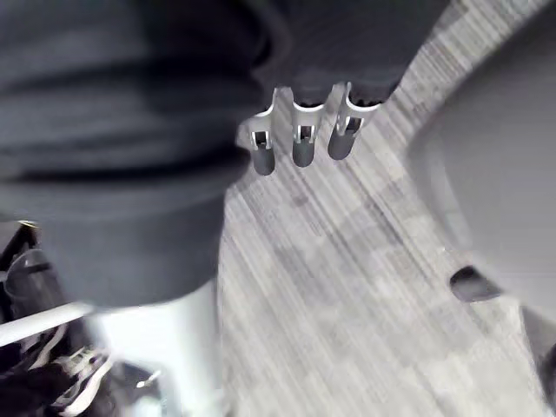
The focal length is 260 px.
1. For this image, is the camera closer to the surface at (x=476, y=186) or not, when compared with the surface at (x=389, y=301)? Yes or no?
yes
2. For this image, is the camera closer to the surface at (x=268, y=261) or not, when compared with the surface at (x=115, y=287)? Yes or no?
no
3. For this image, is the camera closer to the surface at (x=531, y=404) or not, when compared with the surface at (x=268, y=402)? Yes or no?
yes
